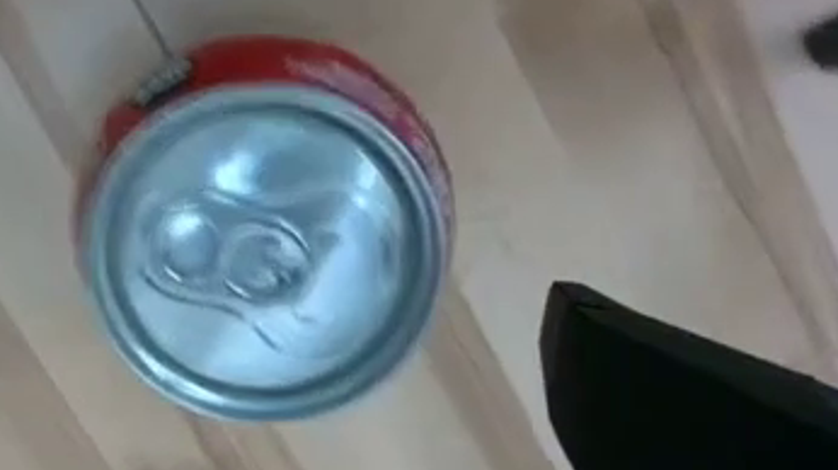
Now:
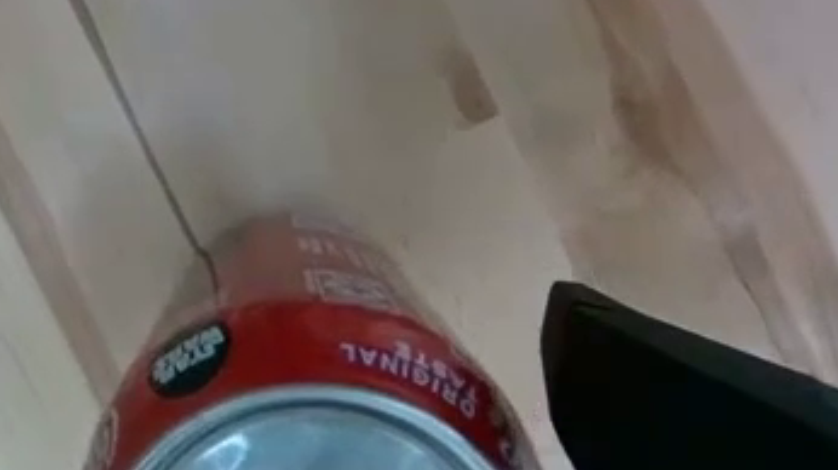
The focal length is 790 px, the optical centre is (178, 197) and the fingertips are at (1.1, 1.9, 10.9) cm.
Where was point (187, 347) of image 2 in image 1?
[160, 77]
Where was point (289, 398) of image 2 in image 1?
[245, 100]
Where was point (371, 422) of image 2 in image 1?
[310, 120]
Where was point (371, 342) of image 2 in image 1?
[312, 59]
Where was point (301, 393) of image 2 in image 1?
[256, 94]
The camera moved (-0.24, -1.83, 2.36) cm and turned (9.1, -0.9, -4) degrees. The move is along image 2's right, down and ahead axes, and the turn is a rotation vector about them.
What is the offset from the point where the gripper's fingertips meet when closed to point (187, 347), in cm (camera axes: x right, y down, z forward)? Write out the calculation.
Same point in image 1: (160, 77)
Lens distortion: small
With the camera's turn undone = (160, 77) rotated by (-9.1, 0.9, 4) degrees = (177, 203)
Disparity in y = 203 - 347 = -144 px
Pixels from centre = 203 - 197 = 6 px
Depth = (focal length × move down - pixels from centre × move ahead) / disparity = (790 × (-1.83) - 6 × 2.36) / (-144) = (-1445.7 - 14.16) / (-144) = -1459.86 / (-144) = 10.1 cm
Right of the camera = (x - centre x) × depth / focal length = (187 - 178) × 10.1 / 790 = 0.1 cm
Down from the camera = (y - centre y) × depth / focal length = (347 - 197) × 10.1 / 790 = 1.9 cm
Offset = (right, down, depth) - fingertips = (0.1, 1.9, 10.1) - (1.1, 1.9, 10.9) = (-1.0, 0.0, -0.8) cm
Between the fingers? yes
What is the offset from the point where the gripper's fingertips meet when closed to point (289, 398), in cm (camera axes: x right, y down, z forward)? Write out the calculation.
Same point in image 1: (245, 100)
Lens distortion: small
With the camera's turn undone = (245, 100) rotated by (-9.1, 0.9, 4) degrees = (259, 231)
Disparity in y = 231 - 398 = -167 px
Pixels from centre = 231 - 197 = 34 px
Depth = (focal length × move down - pixels from centre × move ahead) / disparity = (790 × (-1.83) - 34 × 2.36) / (-167) = (-1445.7 - 80.24) / (-167) = -1525.94 / (-167) = 9.1 cm
Right of the camera = (x - centre x) × depth / focal length = (289 - 178) × 9.1 / 790 = 1.3 cm
Down from the camera = (y - centre y) × depth / focal length = (398 - 197) × 9.1 / 790 = 2.3 cm
Offset = (right, down, depth) - fingertips = (1.3, 2.3, 9.1) - (1.1, 1.9, 10.9) = (0.2, 0.4, -1.8) cm
Between the fingers? yes
